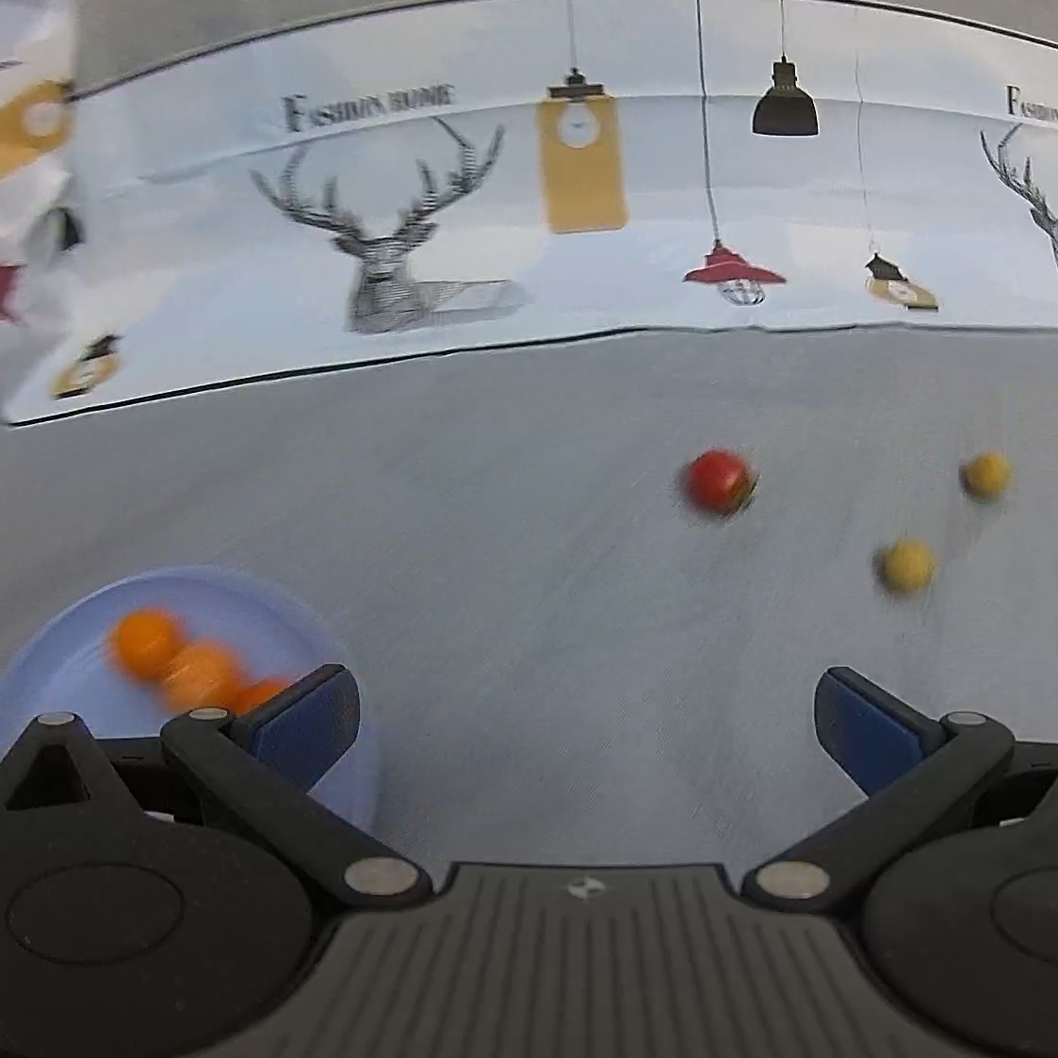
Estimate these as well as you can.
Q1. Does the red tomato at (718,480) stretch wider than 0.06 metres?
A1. No

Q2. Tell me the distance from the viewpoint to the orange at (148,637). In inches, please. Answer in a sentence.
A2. The range from the camera to the orange at (148,637) is 10.1 inches.

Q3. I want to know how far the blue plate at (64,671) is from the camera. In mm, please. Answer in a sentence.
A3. The range from the camera to the blue plate at (64,671) is 255 millimetres.

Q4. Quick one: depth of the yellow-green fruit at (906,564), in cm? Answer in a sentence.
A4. From the viewpoint of this photo, the yellow-green fruit at (906,564) is 31.9 centimetres away.

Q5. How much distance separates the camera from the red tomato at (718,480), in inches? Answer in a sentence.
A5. From the viewpoint of this photo, the red tomato at (718,480) is 13.5 inches away.

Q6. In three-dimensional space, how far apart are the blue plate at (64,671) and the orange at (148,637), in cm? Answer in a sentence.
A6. The distance separating the blue plate at (64,671) and the orange at (148,637) is roughly 6.1 centimetres.

